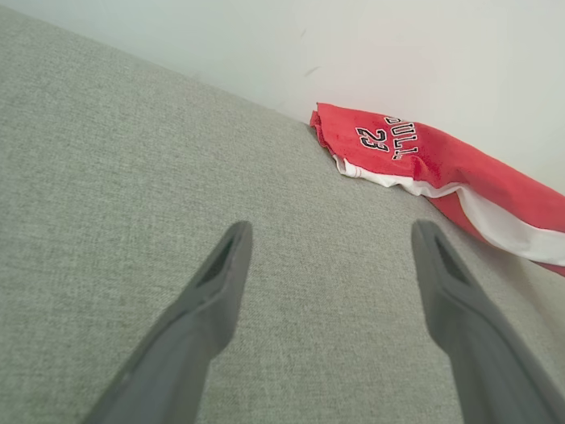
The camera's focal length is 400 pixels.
[request] The point at 261,372 — depth? Report lengths in m. Format: JSON
[reply] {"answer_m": 0.160}
[request] How far is the point at 264,290 away from the point at 234,400? Report lengths in m. Format: JSON
[reply] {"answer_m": 0.055}
[request] From the camera, how far is the point at 350,295? Report lengths in m. Format: JSON
[reply] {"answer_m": 0.215}
[request] distance from camera to the point at 354,354? Report lengths in m. Format: JSON
[reply] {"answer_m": 0.188}
[request] So which is further, the point at 504,388 or the point at 234,400? Format: JSON
[reply] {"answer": "point at 234,400"}
[request] Say the depth of the point at 264,290. Report lengths in m. Format: JSON
[reply] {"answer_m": 0.190}
[request] Please tell me the depth of the point at 338,217 as seen from the camera. Report lengths in m. Format: JSON
[reply] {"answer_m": 0.270}
